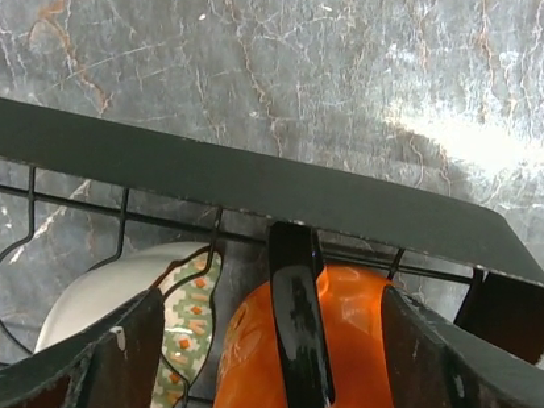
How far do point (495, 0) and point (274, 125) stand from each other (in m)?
0.090

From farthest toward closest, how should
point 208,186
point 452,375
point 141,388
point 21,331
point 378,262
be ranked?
point 21,331 > point 378,262 > point 208,186 > point 141,388 > point 452,375

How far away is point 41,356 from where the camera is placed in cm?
9.5

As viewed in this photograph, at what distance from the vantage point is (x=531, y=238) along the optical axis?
0.217 m

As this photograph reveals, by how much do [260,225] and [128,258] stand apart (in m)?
0.064

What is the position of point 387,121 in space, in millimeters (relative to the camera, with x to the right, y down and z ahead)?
(45, -32, 202)

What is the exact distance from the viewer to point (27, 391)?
7.5cm

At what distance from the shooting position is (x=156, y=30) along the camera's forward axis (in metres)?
0.195

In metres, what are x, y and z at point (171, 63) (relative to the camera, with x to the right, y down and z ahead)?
(-0.038, -0.053, 0.199)

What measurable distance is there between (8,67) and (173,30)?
0.067 metres

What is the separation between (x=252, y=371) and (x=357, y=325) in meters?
0.036

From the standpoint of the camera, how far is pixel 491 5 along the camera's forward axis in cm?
18.4

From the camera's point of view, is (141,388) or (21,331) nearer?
(141,388)

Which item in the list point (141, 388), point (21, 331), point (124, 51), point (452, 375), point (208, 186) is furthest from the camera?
point (21, 331)

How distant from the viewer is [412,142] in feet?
0.672

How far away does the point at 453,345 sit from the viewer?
0.097 metres

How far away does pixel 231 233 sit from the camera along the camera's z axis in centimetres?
22.4

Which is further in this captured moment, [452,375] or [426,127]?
[426,127]

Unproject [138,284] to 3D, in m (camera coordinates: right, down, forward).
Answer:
(-0.041, 0.025, 0.160)

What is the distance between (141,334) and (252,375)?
4.7 centimetres

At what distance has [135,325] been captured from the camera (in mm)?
117

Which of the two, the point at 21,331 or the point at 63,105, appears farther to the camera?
the point at 21,331

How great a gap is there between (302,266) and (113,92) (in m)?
0.109
